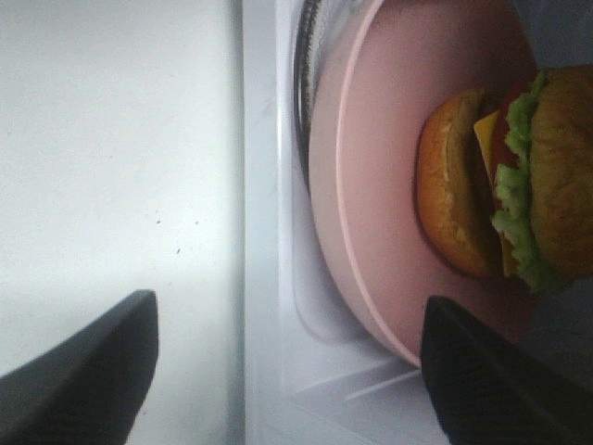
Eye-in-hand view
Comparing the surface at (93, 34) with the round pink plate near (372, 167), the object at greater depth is the round pink plate near (372, 167).
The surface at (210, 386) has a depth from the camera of 0.220 metres.
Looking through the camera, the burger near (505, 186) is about 0.192 metres away.
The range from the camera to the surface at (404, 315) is 0.220 metres.
